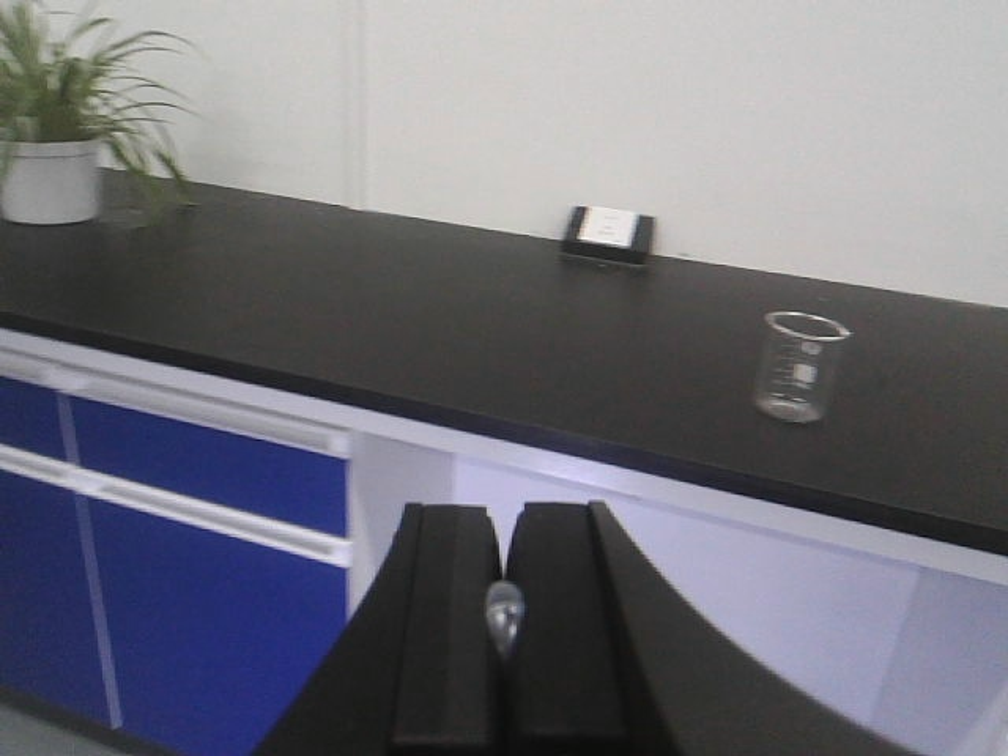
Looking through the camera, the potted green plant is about 1190 mm away.
